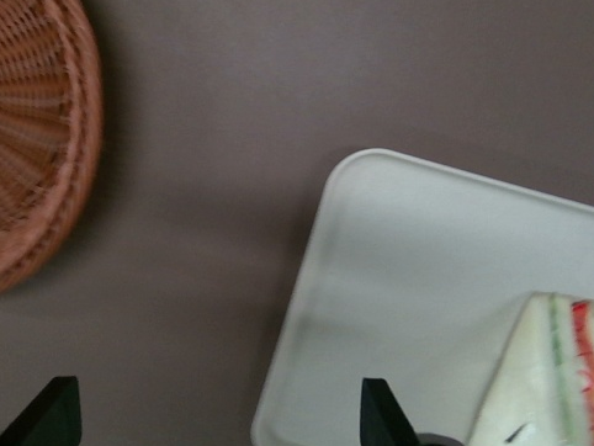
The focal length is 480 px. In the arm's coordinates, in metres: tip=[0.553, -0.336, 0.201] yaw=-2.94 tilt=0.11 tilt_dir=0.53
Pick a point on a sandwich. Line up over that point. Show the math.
Sandwich: at (552, 385)
Spot straight below the gripper: (268, 248)
Offset right in the image ≈ 0.199 m
Offset up in the image ≈ -0.089 m
Image right, in the arm's axes = (cos(yaw), sin(yaw)) = (cos(-2.94), sin(-2.94)) = (-0.980, -0.200)
Image up, in the arm's axes = (-sin(yaw), cos(yaw)) = (0.200, -0.980)
Move = offset right · image right + offset up · image up = 0.199 · (-0.980, -0.200) + (-0.089) · (0.200, -0.980) = (-0.213, 0.047) m
Target = tip + move = (0.553, -0.336) + (-0.213, 0.047) = (0.340, -0.289) m
Distance to move = √((-0.213)² + 0.047²) = 0.218 m
Lined up before moving (within 0.02 m)? 0.218 ≥ 0.02, so no
